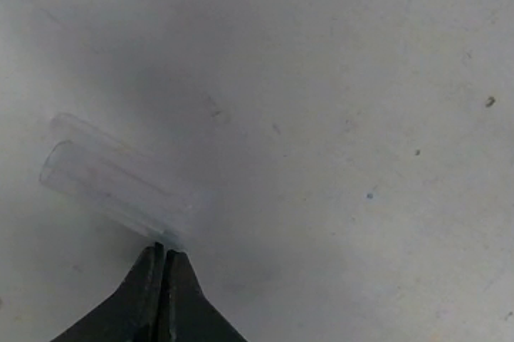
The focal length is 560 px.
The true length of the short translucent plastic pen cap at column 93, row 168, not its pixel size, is 43mm.
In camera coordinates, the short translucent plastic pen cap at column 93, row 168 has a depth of 135mm.
